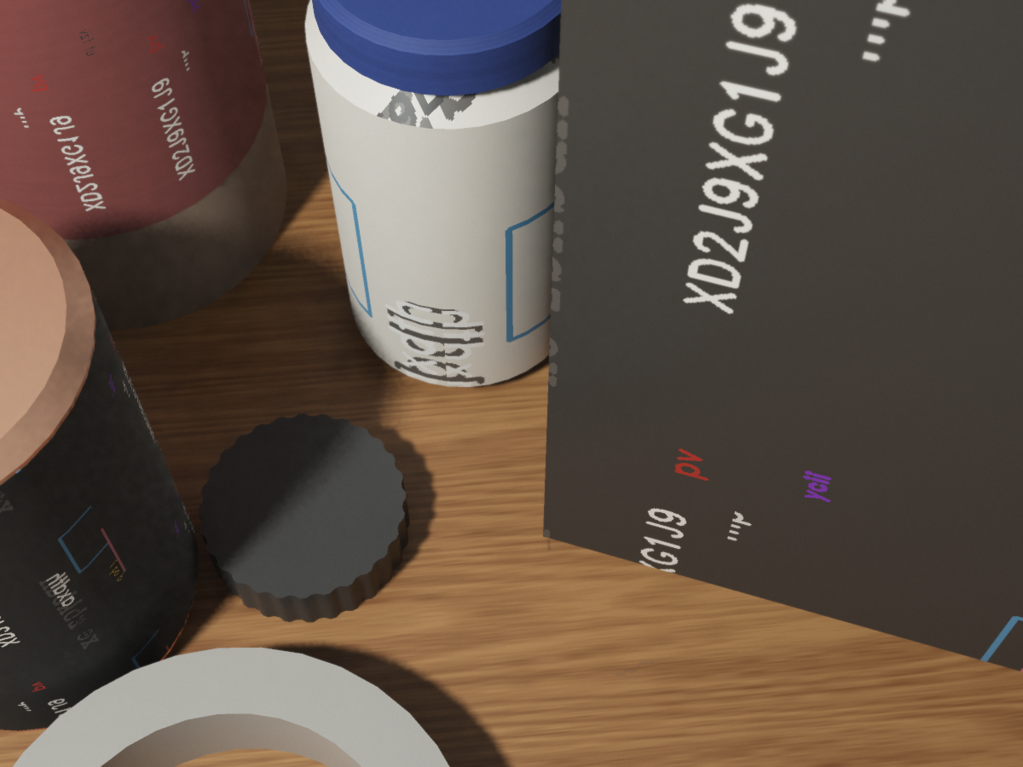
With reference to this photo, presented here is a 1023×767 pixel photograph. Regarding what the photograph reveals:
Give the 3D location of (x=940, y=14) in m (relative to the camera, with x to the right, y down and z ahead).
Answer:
(0.056, -0.048, 0.191)

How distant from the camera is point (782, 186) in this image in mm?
227

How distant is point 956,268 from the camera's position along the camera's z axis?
23.1 centimetres

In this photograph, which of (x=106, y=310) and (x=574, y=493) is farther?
(x=106, y=310)

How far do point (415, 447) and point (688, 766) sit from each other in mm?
104

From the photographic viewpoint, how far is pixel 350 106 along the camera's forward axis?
297 millimetres

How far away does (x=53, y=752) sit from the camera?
0.308 m

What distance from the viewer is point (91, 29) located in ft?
1.001

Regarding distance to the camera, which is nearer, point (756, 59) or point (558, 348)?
point (756, 59)

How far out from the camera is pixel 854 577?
32.7 cm

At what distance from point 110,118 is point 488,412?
11.9 cm

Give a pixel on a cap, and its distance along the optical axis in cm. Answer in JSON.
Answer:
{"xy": [305, 517], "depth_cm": 34.7}

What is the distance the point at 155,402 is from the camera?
380 millimetres

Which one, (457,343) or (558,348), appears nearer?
(558,348)

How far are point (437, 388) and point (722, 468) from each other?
10.1 centimetres

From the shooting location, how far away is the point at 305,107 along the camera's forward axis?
0.433 meters

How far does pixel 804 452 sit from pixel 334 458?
0.394ft

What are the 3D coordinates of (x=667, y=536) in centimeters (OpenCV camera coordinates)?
(3.6, 3.5, 33.8)
